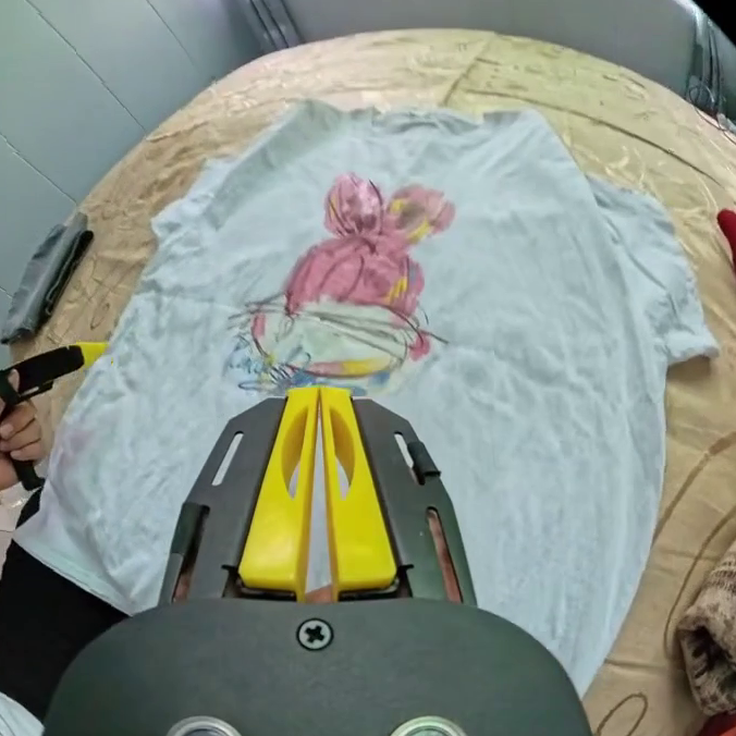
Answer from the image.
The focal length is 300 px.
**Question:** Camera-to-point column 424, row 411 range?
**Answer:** 0.221m

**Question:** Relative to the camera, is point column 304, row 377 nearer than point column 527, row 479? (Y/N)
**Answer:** N

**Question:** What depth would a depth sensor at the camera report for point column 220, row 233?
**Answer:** 0.355m

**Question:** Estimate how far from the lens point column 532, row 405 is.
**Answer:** 0.210m

